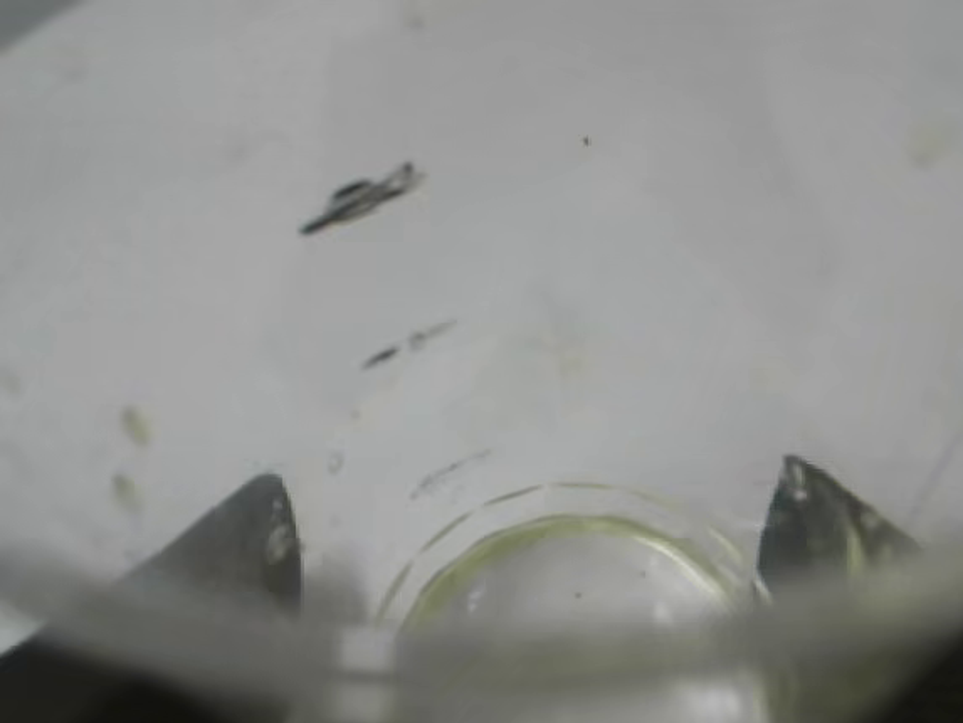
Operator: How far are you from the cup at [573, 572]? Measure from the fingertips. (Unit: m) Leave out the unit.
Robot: 0.010
